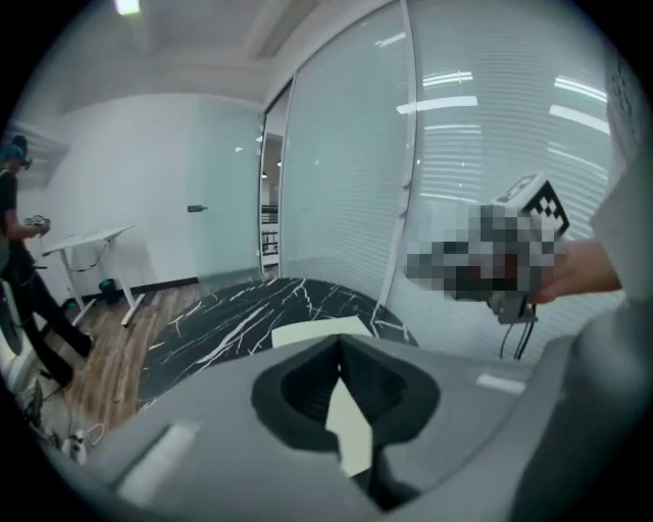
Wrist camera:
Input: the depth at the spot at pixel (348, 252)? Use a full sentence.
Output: From where the picture was taken, the spot at pixel (348, 252) is about 716 mm away.
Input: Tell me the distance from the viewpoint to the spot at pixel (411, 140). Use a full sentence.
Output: The camera sees the spot at pixel (411, 140) at a depth of 399 mm.
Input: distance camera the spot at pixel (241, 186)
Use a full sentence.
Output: From the lens, the spot at pixel (241, 186) is about 1553 mm away.
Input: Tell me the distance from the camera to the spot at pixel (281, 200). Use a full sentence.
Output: Measured from the camera, the spot at pixel (281, 200) is 1203 mm away.
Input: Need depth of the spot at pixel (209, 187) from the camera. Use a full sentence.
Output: The photo places the spot at pixel (209, 187) at a depth of 1311 mm.
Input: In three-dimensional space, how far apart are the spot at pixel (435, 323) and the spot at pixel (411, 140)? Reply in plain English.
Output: Straight-line distance, the spot at pixel (435, 323) to the spot at pixel (411, 140): 616 mm.
